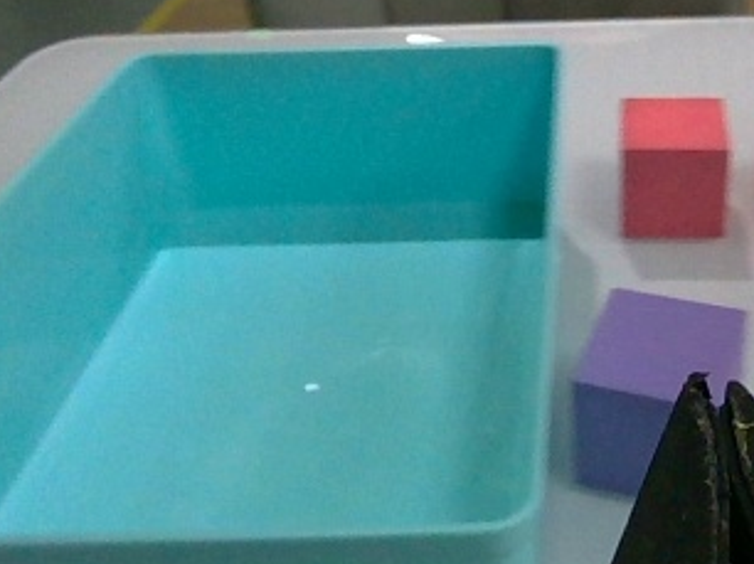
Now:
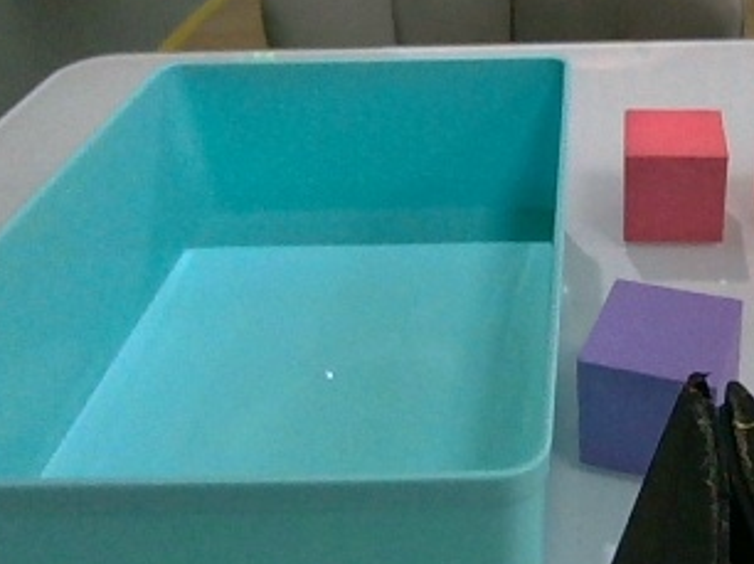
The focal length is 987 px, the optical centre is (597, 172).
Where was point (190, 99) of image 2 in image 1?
[165, 90]
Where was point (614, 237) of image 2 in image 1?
[610, 232]
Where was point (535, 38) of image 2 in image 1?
[529, 14]
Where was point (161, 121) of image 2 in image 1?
[131, 116]
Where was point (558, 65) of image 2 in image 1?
[549, 52]
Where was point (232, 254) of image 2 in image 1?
[211, 254]
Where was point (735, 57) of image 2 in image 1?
[736, 35]
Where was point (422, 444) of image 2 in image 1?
[409, 463]
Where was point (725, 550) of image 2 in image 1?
on the gripper
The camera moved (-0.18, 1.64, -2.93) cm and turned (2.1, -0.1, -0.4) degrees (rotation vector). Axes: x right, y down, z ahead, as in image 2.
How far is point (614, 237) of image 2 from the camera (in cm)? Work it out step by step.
Match in image 1: (610, 232)
Lens distortion: small
Corrected for the turn = (610, 232) rotated by (-2.1, 0.1, 0.4) degrees = (611, 269)
Shift in y = 269 − 237 = 32 px
Pixels from centre = 269 − 172 = 97 px
Depth = (focal length × move down − pixels from centre × move ahead) / shift = (987 × 1.64 − 97 × (-2.93)) / 32 = (1618.68 − (-284.21)) / 32 = 1902.89 / 32 = 59.5 cm
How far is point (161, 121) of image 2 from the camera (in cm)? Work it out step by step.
Match in image 1: (131, 116)
Lens distortion: small
Corrected for the turn = (131, 116) rotated by (-2.1, 0.1, 0.4) degrees = (134, 149)
Shift in y = 149 − 121 = 28 px
Pixels from centre = 149 − 172 = -23 px
Depth = (focal length × move down − pixels from centre × move ahead) / shift = (987 × 1.64 − (-23) × (-2.93)) / 28 = (1618.68 − 67.39) / 28 = 1551.29 / 28 = 55.4 cm
